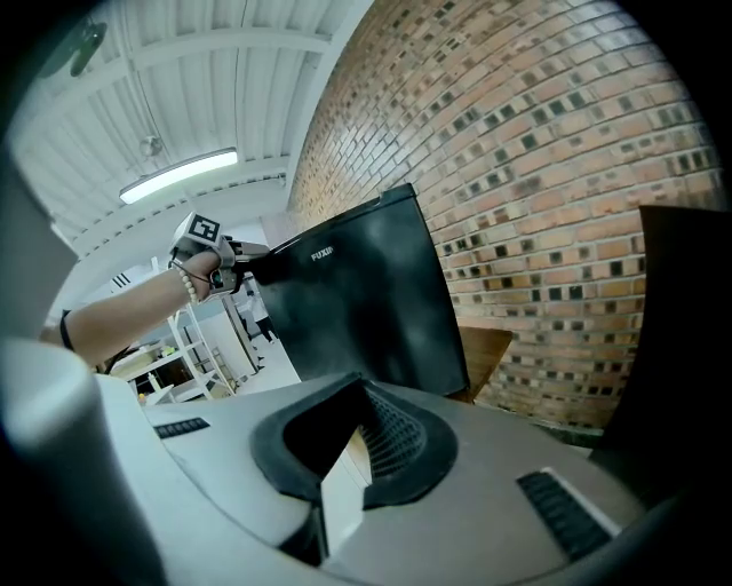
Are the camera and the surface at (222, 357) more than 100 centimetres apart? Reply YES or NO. YES.
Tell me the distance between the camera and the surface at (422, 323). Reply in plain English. The depth is 33.1 centimetres.
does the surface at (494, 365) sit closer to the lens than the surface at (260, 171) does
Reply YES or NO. YES.
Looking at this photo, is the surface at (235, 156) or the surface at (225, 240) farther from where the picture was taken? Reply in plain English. The surface at (235, 156), by depth.
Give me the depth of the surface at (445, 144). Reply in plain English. The camera is 52.5 centimetres from the surface at (445, 144).
